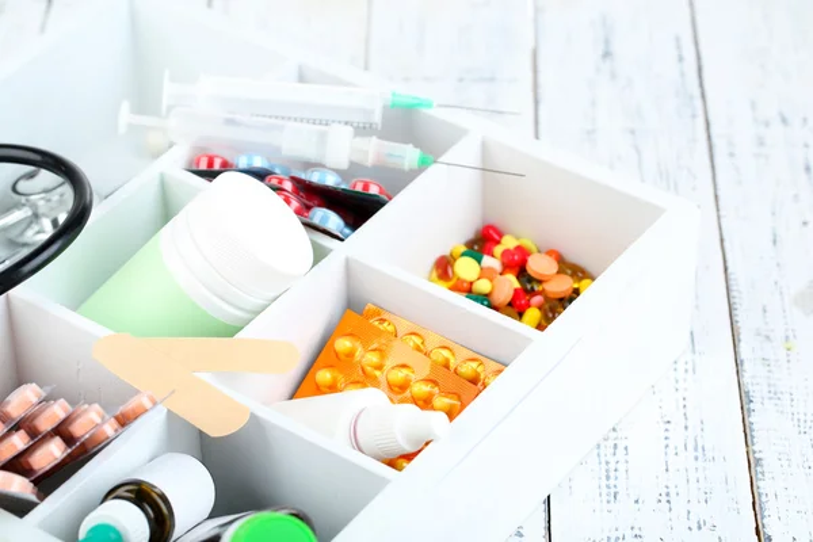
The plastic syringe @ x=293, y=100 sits eighty centimetres from the camera.
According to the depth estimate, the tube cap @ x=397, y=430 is sixty-eight centimetres from the camera.
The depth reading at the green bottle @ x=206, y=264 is seventy centimetres.
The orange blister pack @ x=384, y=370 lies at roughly seventy-three centimetres from the camera.
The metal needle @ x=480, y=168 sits eighty centimetres from the camera.
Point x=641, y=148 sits ninety-three centimetres from the camera.
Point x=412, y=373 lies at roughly seventy-three centimetres from the camera.
